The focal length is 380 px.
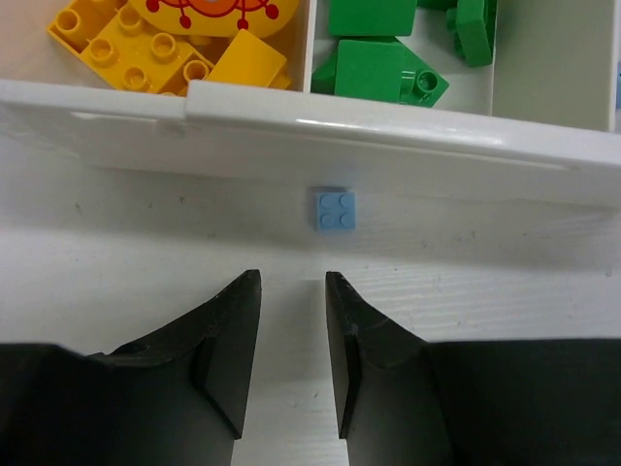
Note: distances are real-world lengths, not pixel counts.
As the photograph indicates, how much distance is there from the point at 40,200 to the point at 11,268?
30mm

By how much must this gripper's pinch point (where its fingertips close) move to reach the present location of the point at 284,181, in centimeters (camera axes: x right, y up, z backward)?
(-0.6, 4.0, -1.0)

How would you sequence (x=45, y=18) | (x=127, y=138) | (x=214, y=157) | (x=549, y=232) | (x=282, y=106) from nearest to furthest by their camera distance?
(x=282, y=106)
(x=127, y=138)
(x=214, y=157)
(x=45, y=18)
(x=549, y=232)

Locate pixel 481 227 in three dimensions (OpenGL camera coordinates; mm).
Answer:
(77, 5, -172)

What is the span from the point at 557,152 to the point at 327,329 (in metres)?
0.110

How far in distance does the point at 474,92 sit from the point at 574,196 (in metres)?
0.061

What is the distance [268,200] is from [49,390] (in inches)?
5.28

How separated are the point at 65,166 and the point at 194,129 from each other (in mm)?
111

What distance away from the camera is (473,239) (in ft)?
0.563

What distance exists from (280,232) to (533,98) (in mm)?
110

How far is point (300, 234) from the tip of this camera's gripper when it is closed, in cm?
2.4

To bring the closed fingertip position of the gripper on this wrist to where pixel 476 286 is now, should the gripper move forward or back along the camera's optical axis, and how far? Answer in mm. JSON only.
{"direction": "forward", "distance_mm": 21}

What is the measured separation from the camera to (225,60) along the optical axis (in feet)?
0.420

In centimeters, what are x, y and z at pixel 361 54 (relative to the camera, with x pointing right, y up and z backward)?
(1.4, 5.3, -10.8)

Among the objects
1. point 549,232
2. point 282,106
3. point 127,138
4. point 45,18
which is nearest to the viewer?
point 282,106

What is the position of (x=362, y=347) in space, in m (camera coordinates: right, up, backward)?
(0.010, -0.022, -0.076)

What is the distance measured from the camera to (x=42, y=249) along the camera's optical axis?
156 mm

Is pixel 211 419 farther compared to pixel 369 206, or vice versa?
pixel 369 206

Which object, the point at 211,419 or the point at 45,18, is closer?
the point at 211,419

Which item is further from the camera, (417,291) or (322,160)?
(417,291)

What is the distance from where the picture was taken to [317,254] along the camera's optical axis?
6.51 inches

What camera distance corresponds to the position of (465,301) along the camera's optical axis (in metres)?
0.170

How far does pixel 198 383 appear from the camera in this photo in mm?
69

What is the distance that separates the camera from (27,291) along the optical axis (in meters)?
0.155

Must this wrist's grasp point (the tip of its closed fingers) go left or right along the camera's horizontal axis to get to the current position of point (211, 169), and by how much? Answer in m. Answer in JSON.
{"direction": "left", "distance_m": 0.032}

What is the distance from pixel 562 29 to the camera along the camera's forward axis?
0.126 metres

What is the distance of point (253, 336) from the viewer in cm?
13.7
